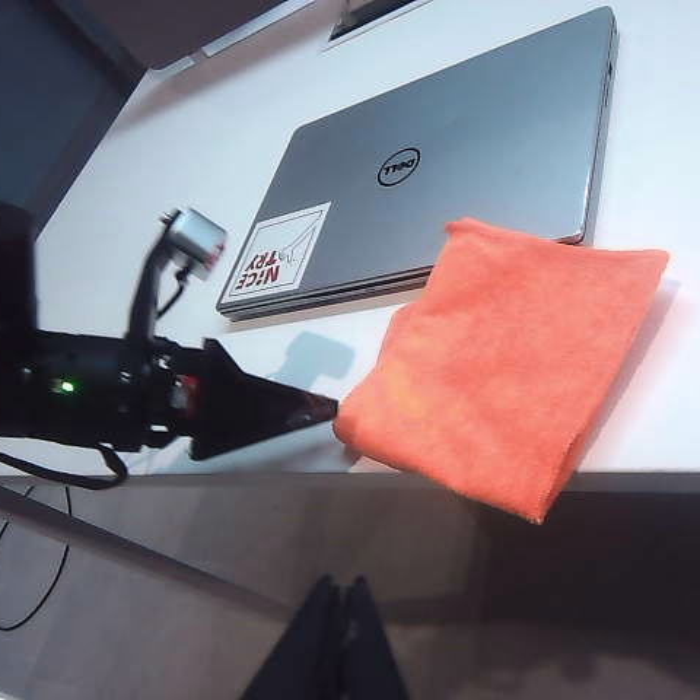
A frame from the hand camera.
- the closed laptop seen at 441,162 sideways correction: 1.0 inches to the right
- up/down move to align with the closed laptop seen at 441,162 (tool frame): 2.4 inches down
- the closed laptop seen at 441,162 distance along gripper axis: 17.3 inches
